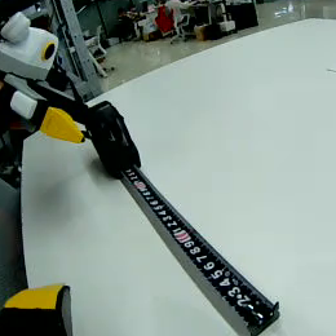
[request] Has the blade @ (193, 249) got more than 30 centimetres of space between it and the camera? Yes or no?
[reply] No.
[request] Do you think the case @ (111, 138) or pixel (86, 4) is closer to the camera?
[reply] The case @ (111, 138).
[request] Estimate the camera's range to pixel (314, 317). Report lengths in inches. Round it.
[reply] 6 inches.
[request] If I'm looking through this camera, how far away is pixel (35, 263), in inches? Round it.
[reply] 10 inches.
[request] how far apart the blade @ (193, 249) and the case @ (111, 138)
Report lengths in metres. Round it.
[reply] 0.17 metres.
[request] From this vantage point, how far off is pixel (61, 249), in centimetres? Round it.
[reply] 27 centimetres.
